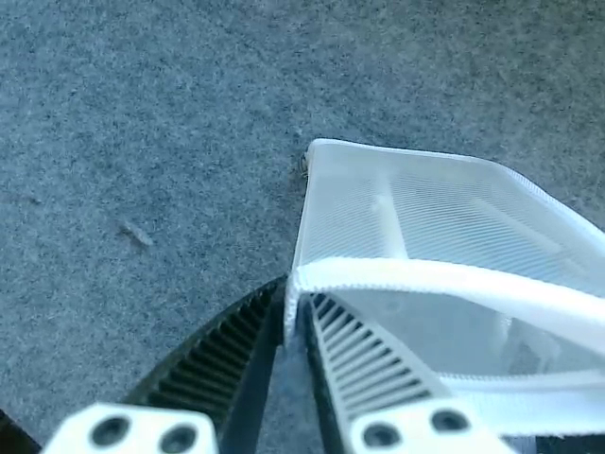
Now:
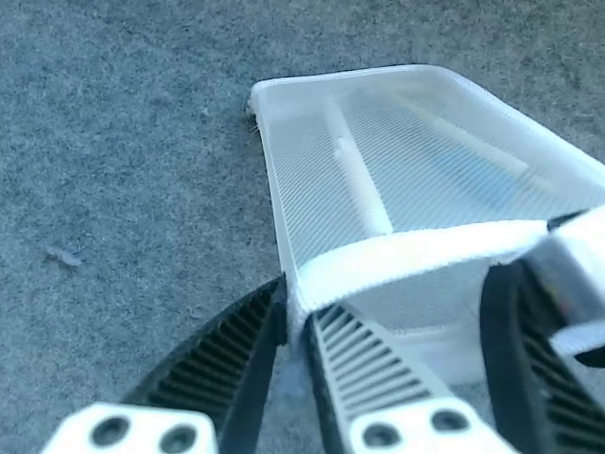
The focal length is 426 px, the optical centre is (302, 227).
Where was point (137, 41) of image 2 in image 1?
[251, 55]
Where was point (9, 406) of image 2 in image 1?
[52, 362]
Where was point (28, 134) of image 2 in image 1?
[132, 115]
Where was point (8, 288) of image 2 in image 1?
[78, 251]
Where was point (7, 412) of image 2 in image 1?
[47, 368]
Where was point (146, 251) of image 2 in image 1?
[216, 246]
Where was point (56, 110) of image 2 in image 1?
[163, 99]
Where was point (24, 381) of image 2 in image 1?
[71, 342]
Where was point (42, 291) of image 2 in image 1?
[109, 261]
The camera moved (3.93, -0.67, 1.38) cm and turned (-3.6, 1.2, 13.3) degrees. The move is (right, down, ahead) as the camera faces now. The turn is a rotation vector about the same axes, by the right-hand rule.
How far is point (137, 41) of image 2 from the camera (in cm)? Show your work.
Same point in image 1: (251, 55)
Lens distortion: small
Corrected for the turn = (251, 55) rotated by (3.6, -1.2, -13.3) degrees = (198, 41)
Disparity in x = 198 - 137 = 61 px
Pixels from centre = 198 - 302 = -104 px
Depth = (focal length × move right - pixels from centre × move ahead) / disparity = (426 × 3.93 - (-104) × 1.38) / 61 = (1674.18 - (-143.52)) / 61 = 1817.7 / 61 = 29.8 cm
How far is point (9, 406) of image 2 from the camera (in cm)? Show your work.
Same point in image 1: (52, 362)
Lens distortion: small
Corrected for the turn = (52, 362) rotated by (3.6, -1.2, -13.3) degrees = (80, 389)
Disparity in x = 80 - 9 = 71 px
Pixels from centre = 80 - 302 = -222 px
Depth = (focal length × move right - pixels from centre × move ahead) / disparity = (426 × 3.93 - (-222) × 1.38) / 71 = (1674.18 - (-306.36)) / 71 = 1980.54 / 71 = 27.9 cm
